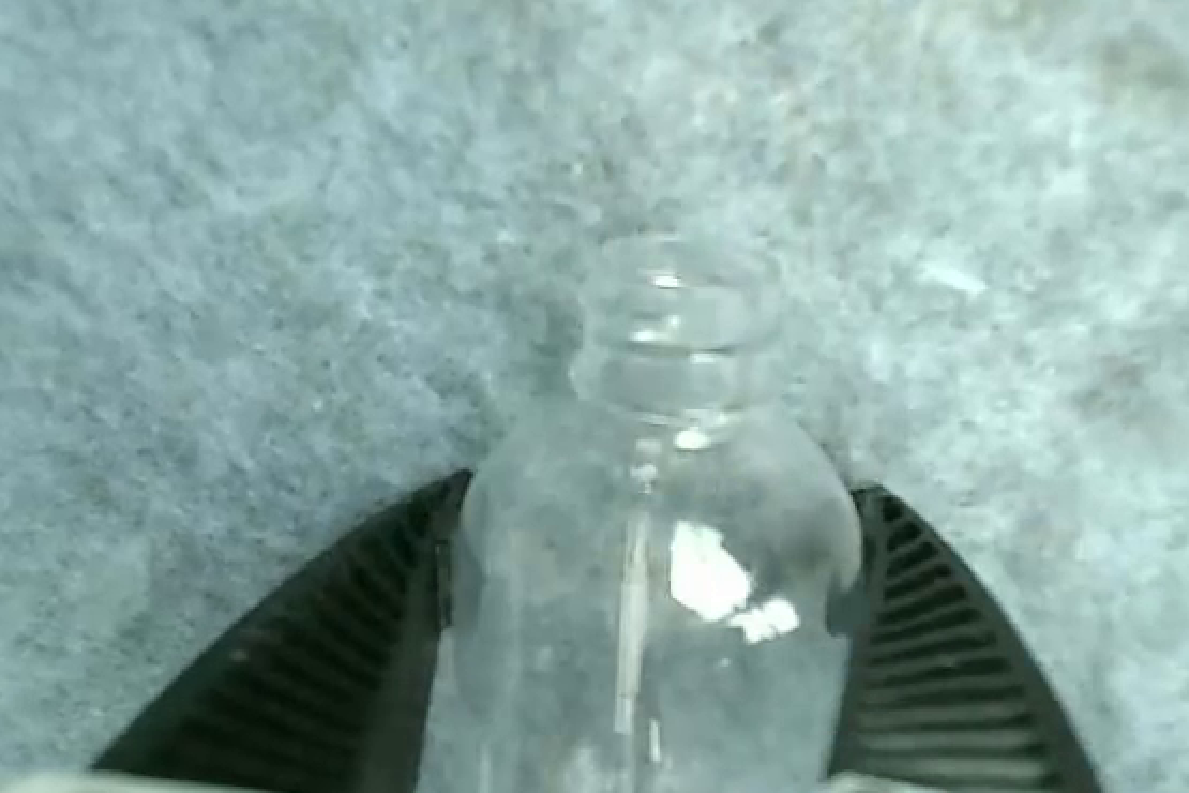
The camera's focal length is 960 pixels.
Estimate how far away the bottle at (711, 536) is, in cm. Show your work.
Physical size ≈ 4.5 cm
Edge pixels: (457, 536), (860, 536)
Size in the image = 860 - 457 = 403 px
Depth = focal length · physical size / size in the image = 960 · 4.5 / 403 = 10.7 cm
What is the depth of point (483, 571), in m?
0.11
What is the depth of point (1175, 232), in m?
0.11
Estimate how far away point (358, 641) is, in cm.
9.4
